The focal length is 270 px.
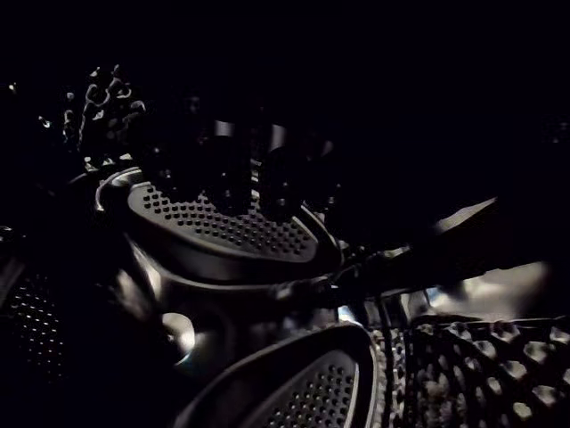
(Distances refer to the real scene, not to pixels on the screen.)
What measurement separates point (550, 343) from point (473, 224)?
131 mm

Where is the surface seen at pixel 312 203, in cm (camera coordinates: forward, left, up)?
(9.0, -0.7, 0.6)

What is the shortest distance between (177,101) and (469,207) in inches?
3.79

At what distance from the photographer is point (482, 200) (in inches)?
3.07

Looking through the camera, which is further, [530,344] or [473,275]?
[530,344]

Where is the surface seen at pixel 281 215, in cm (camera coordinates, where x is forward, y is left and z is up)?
(9.9, 0.4, 0.3)

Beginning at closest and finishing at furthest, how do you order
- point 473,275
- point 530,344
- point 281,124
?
point 281,124, point 473,275, point 530,344

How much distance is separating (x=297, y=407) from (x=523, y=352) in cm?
26.0

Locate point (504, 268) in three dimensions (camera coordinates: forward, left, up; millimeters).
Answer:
(110, -87, -19)

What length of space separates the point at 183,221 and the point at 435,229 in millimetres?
408

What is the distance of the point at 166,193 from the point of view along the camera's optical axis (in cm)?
10.2

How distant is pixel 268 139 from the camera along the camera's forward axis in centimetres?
7.7

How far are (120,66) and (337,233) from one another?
109mm

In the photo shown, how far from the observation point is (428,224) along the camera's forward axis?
0.335 ft

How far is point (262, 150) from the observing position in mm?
81

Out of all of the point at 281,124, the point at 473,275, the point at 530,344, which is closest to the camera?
the point at 281,124

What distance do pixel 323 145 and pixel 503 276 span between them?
10.82 inches

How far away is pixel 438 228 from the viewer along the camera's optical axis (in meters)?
0.108

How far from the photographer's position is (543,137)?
0.188ft

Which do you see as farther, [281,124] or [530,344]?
[530,344]

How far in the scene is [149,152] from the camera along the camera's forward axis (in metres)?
0.088

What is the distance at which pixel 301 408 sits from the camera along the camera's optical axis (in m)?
0.326
